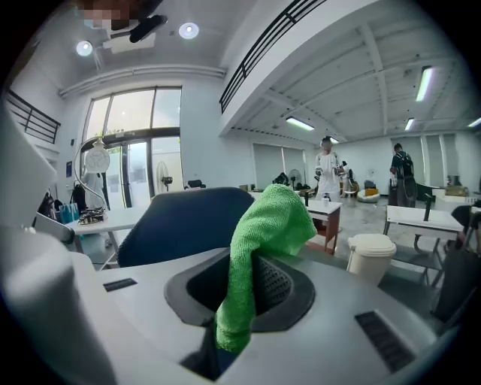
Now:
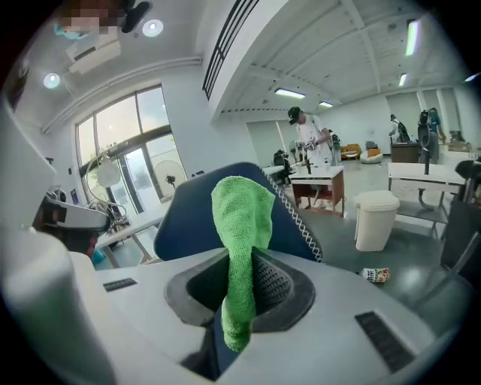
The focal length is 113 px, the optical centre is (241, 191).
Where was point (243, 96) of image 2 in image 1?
[255, 117]
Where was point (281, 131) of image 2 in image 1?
[284, 158]
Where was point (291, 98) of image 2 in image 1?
[301, 129]
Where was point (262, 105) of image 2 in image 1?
[271, 130]
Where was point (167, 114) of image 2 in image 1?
[179, 117]
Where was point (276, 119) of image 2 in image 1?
[281, 146]
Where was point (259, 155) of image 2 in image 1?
[259, 177]
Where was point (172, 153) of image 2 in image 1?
[175, 155]
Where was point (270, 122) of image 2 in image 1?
[275, 147]
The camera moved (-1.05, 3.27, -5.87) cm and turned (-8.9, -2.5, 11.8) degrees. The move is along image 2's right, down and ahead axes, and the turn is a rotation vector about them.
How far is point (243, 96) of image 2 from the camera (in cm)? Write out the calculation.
Same point in image 1: (255, 117)
Lens distortion: too large to triangulate
Depth by eye ≈ 256.6 cm
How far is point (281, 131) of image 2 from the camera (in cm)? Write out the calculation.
Same point in image 1: (284, 158)
Lens distortion: too large to triangulate
Depth by eye ≈ 421.8 cm
